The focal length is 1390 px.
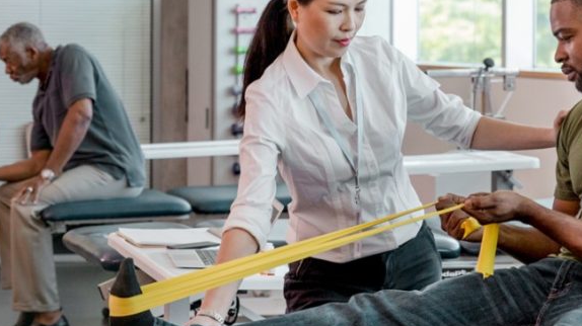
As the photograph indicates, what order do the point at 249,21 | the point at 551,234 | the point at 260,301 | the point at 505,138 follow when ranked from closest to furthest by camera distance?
1. the point at 551,234
2. the point at 505,138
3. the point at 260,301
4. the point at 249,21

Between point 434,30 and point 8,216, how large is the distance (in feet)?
12.6

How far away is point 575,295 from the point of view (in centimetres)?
254

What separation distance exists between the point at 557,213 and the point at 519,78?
5.27m

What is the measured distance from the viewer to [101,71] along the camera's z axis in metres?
6.14

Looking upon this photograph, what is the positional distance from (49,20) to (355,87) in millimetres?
5885

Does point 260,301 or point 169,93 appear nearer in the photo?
point 260,301

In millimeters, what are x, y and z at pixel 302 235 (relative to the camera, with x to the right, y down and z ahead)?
(25, 155, 2968)

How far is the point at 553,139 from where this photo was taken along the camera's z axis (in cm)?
307

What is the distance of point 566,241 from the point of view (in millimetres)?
2450

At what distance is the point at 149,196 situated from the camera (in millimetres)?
6165

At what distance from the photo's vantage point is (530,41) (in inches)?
317

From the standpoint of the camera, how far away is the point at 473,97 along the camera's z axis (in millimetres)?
5942

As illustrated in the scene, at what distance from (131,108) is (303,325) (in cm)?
634

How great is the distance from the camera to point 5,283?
253 inches

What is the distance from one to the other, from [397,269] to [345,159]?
272mm

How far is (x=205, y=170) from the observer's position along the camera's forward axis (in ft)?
28.5

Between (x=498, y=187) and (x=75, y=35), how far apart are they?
151 inches

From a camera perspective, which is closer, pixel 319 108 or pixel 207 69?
pixel 319 108

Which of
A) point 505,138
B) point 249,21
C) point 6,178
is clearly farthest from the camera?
point 249,21

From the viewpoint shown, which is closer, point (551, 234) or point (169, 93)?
point (551, 234)

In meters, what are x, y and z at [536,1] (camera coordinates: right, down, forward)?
(1.44, -0.95, 8.08)

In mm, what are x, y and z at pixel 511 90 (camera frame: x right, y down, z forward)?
(948, -312, 5921)
